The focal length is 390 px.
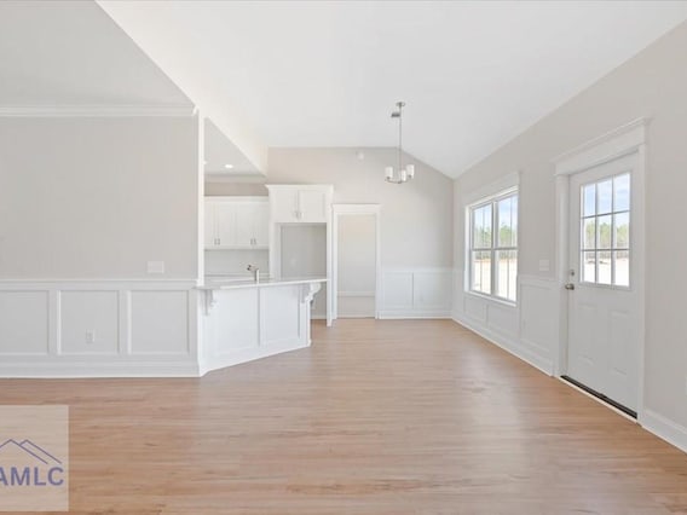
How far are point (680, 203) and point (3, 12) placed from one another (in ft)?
14.4

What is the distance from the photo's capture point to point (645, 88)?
2.73m

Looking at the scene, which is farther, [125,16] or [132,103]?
[132,103]

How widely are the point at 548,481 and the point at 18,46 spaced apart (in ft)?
14.6

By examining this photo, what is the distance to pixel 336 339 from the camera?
579 cm

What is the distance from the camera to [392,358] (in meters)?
4.67

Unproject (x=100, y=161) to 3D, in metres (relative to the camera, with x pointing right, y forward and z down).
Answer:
(-2.41, 3.94, -0.96)

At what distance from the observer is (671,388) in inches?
98.7

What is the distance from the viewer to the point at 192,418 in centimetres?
295

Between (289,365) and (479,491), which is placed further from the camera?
(289,365)

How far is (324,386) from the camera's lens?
144 inches

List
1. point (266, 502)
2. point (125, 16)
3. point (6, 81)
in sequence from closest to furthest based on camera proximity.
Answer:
1. point (266, 502)
2. point (125, 16)
3. point (6, 81)

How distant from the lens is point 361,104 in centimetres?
507

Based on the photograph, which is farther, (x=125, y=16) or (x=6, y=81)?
(x=6, y=81)

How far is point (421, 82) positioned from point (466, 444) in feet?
11.3

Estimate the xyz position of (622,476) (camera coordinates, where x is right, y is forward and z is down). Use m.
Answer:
(1.54, 2.17, 1.21)

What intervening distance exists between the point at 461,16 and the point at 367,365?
3.38 meters

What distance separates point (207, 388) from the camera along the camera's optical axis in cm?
362

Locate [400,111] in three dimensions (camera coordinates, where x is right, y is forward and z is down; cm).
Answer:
(75, 518, -191)

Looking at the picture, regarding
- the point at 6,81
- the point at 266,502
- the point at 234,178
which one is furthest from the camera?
the point at 234,178

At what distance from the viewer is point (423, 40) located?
3320 mm

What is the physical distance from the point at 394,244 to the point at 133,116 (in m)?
4.88

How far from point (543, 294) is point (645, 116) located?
1984 millimetres
